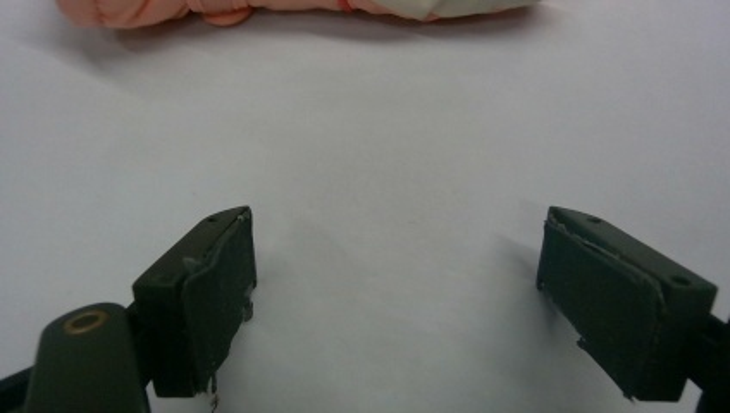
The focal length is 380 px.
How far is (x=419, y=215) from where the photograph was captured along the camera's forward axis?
11.8 centimetres

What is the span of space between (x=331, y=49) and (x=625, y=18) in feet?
0.435

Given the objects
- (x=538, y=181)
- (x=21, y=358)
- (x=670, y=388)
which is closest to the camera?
(x=670, y=388)

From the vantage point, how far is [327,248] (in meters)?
0.113

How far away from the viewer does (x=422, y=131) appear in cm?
13.3

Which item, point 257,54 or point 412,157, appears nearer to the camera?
point 412,157

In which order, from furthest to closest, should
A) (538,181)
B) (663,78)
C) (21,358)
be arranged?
(663,78), (538,181), (21,358)

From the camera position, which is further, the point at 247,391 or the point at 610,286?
the point at 247,391

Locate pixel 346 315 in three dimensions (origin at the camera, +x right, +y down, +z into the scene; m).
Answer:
(-0.005, 0.030, 0.103)

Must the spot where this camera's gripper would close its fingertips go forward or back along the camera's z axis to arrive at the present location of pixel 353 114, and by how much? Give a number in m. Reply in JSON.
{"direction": "forward", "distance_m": 0.024}

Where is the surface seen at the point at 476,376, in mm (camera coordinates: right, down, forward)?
(29, 45, 98)

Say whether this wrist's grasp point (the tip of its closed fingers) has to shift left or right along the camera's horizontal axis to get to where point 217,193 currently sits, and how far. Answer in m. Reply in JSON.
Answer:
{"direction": "left", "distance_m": 0.056}

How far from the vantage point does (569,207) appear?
0.121 metres

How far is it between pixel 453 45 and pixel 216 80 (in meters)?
0.096

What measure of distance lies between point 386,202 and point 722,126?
0.428ft

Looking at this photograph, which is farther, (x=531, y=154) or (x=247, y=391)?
(x=531, y=154)

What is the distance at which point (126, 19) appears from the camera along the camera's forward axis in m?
0.141

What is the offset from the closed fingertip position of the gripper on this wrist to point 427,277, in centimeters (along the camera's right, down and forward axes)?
(1.0, 1.4, -0.4)

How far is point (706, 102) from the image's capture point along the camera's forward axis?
144mm

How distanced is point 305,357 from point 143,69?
4.96 inches

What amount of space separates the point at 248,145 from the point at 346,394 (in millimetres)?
85

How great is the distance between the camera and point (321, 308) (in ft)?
0.340

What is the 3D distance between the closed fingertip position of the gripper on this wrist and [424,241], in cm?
1.0

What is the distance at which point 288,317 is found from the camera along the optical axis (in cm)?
10.2

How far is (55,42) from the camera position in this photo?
0.152m

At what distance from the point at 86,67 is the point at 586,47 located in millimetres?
203

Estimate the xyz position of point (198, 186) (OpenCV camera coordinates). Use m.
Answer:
(-0.054, -0.006, 0.121)
